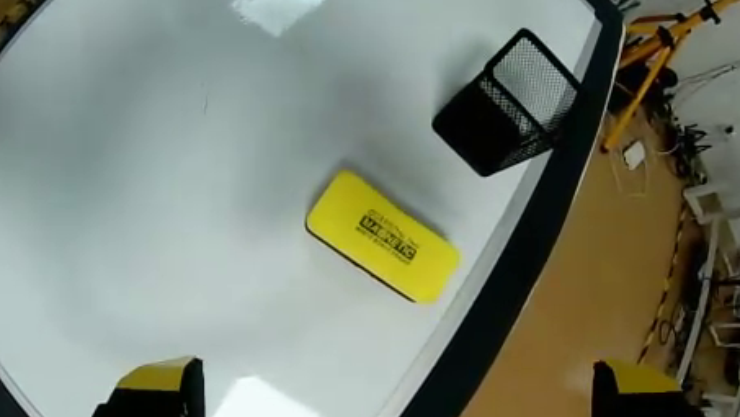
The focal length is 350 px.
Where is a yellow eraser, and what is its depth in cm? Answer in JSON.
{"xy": [352, 218], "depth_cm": 23.6}
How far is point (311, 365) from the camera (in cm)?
23.3
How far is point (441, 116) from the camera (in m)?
0.296
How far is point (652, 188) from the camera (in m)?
1.643
